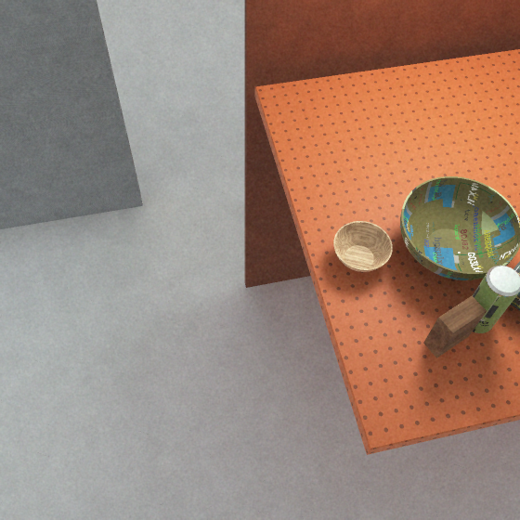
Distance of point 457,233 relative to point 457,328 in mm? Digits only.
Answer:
257
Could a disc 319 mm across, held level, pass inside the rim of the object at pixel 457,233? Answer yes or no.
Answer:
No
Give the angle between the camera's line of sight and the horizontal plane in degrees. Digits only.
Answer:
58
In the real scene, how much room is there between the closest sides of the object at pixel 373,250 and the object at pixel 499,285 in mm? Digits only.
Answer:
144
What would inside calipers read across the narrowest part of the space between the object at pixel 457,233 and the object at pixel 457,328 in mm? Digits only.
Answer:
48
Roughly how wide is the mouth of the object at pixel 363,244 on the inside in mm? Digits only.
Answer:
95
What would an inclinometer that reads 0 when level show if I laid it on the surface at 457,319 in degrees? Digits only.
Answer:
0
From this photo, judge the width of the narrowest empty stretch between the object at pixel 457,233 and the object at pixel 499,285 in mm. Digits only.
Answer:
18
